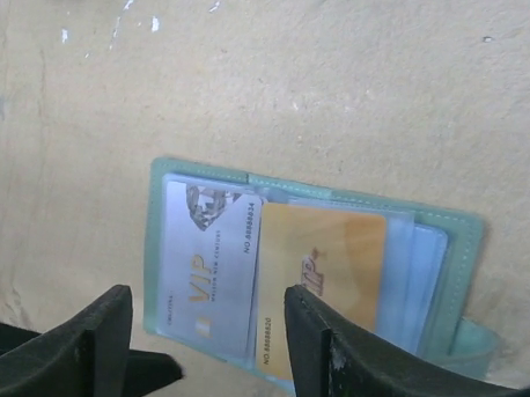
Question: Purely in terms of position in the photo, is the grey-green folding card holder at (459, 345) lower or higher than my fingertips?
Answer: In the photo, the grey-green folding card holder at (459, 345) appears lower than the fingertips.

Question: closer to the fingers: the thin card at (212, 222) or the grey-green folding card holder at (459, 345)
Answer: closer: the thin card

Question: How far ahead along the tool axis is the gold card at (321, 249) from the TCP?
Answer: The gold card at (321, 249): 4.6 cm.

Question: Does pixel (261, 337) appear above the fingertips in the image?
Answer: No.

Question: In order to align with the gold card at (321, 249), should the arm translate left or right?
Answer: I'd say right.

